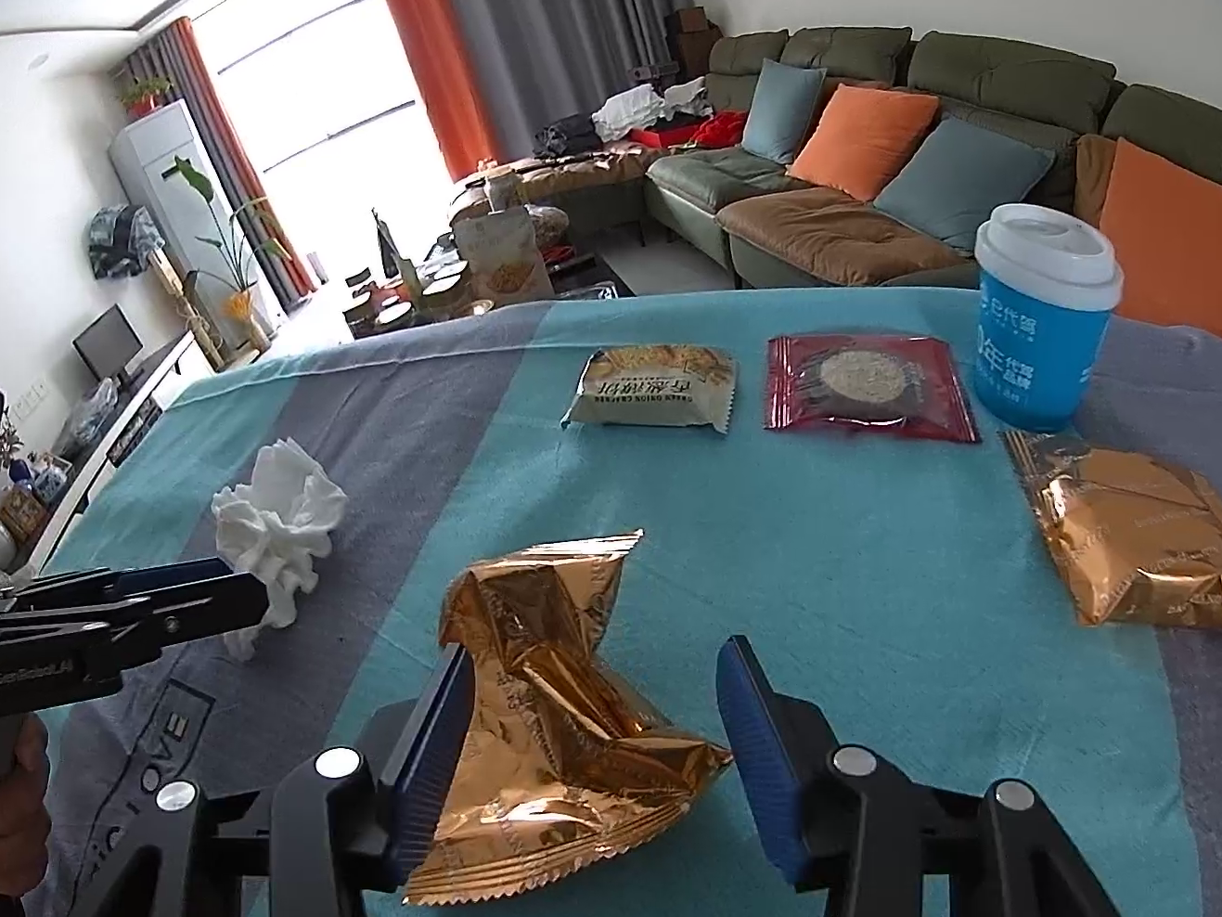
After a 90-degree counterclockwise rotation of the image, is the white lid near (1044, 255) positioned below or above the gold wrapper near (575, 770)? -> above
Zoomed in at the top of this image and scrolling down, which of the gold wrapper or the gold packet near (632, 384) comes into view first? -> the gold packet
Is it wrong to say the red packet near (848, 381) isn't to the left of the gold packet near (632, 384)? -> no
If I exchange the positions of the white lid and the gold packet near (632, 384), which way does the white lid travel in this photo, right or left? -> left
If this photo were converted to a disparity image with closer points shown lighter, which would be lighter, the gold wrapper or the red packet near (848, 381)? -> the gold wrapper
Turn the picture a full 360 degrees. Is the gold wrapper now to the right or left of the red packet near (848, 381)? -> left
